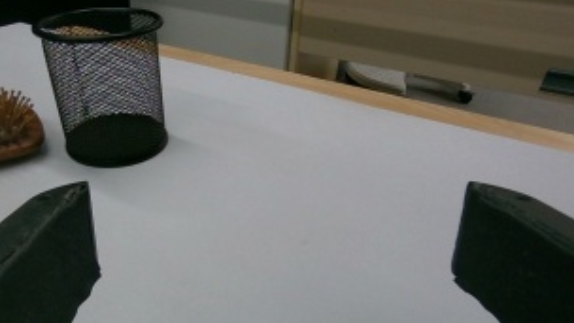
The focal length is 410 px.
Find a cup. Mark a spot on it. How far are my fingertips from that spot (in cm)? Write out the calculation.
Where the fingertips would meet: at (269, 197), depth ~ 11.2 cm
Cup: at (101, 40), depth ~ 26.0 cm
Forward = object depth - fingertip depth = 26.0 - 11.2 = 14.8 cm
Right of the fingertips ~ -9.5 cm
Down from the fingertips ~ -9.1 cm
Straight-line distance = sqrt(forward**2 + right**2 + down**2) = sqrt(14.8**2 + (-9.5)**2 + (-9.1)**2) = 19.8 cm
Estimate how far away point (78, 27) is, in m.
0.315
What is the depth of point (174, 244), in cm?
24.4
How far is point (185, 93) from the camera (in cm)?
43.5
